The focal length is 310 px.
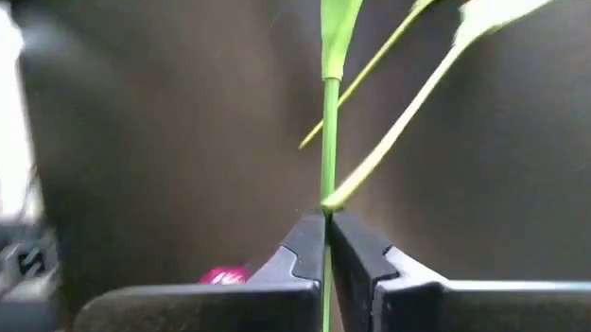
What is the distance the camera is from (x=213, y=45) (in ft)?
1.23

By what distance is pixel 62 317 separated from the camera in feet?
1.36

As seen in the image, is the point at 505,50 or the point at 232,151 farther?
the point at 232,151

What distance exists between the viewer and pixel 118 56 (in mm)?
422

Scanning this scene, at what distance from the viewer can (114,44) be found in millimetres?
425

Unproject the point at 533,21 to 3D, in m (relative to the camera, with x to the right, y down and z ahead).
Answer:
(0.218, -0.132, 0.272)

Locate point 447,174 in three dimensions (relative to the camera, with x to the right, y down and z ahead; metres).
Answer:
(0.145, 0.008, 0.287)

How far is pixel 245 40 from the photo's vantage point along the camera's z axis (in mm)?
363

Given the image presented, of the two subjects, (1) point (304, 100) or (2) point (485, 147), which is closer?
(2) point (485, 147)

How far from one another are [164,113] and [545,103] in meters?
0.41

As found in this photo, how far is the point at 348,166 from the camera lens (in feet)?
1.04

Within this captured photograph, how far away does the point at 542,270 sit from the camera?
0.26 meters

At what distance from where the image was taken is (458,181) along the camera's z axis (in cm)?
28.4

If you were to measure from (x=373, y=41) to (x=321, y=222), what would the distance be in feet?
0.92

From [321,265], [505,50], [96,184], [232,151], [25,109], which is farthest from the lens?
[25,109]

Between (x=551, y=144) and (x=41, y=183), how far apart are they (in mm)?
627

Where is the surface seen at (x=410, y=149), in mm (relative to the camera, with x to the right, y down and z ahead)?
(113, -16, 298)

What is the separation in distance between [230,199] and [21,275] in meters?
0.27

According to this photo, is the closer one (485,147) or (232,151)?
(485,147)

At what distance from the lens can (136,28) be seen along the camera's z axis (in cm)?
41.5

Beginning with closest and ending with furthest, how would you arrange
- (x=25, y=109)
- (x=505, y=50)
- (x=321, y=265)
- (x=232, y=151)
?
(x=321, y=265), (x=505, y=50), (x=232, y=151), (x=25, y=109)

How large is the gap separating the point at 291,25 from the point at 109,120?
0.28m

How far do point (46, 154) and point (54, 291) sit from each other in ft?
0.63
